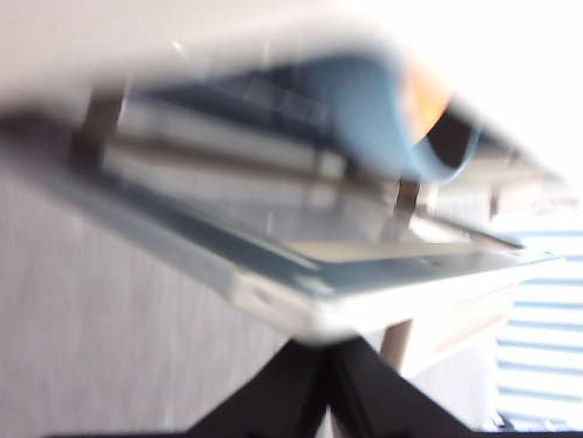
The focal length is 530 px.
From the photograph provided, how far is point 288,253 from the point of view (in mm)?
137

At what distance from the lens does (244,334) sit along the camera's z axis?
0.369 metres

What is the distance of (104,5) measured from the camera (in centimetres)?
11.0

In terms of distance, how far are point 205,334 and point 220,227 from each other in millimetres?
206

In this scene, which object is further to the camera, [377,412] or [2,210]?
[2,210]

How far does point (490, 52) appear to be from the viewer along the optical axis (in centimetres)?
13.6

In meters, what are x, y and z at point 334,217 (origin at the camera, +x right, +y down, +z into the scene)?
(0.037, -0.001, 0.464)

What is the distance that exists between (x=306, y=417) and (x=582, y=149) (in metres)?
0.248

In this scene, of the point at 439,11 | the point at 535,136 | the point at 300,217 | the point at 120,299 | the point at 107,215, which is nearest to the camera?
the point at 439,11

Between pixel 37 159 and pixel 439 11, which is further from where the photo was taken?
pixel 37 159

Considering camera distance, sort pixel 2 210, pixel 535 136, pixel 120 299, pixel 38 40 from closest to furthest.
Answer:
pixel 38 40
pixel 535 136
pixel 2 210
pixel 120 299

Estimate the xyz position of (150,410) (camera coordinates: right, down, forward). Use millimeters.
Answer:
(-78, 106, 303)

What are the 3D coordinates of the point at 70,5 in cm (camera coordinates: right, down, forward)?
(-4.6, -4.4, 11.5)

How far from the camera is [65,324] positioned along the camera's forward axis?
26.3cm

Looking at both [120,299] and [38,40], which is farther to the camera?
[120,299]

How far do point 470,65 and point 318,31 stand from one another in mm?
54

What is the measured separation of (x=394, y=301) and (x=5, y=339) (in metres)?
0.185

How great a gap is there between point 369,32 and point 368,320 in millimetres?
64

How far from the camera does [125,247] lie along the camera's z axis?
290 mm

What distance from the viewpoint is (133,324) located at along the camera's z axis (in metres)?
0.294

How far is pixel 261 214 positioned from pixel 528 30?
0.819ft

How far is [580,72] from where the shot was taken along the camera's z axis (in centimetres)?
23.4

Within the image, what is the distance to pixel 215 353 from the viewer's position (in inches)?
13.62
